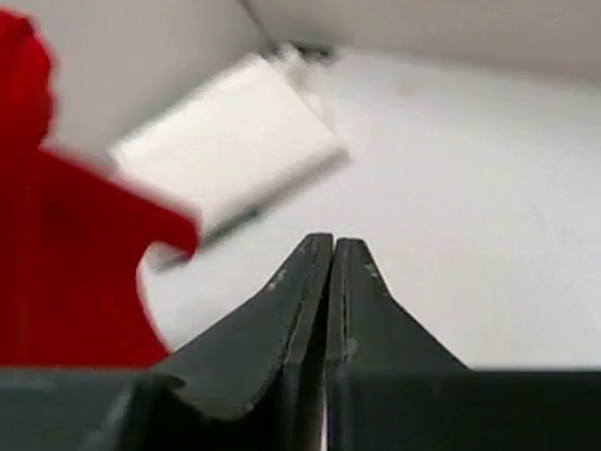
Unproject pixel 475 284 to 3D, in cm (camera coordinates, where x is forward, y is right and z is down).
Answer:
(62.7, 15.4, 5.2)

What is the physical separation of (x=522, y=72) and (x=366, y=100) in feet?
0.61

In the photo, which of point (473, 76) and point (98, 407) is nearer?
point (98, 407)

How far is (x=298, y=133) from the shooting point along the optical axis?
82.4cm

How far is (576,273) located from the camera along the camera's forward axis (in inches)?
23.02

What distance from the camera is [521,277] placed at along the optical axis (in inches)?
23.94

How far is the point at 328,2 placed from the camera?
2.832 ft

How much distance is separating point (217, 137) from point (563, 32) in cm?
40.8

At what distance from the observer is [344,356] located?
0.09 m

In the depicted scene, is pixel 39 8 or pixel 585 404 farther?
pixel 39 8

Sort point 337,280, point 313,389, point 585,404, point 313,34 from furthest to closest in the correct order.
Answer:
point 313,34 > point 337,280 > point 313,389 > point 585,404

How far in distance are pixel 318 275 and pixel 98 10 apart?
0.88 m

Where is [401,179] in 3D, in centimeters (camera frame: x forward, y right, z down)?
(74.2, 10.6, -4.8)

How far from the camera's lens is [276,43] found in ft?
3.36

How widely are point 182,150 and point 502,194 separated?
0.39 metres

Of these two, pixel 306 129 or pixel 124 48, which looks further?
pixel 124 48

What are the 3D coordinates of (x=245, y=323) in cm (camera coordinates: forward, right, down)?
(9.9, -0.7, 1.3)

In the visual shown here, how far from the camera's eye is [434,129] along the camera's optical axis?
0.76 m

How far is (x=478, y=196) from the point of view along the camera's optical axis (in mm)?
681

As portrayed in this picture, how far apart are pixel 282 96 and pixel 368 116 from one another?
11.0cm

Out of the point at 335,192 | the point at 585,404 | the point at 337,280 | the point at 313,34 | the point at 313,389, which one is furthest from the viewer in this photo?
the point at 313,34

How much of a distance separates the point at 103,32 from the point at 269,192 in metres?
0.31

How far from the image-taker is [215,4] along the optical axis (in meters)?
1.01
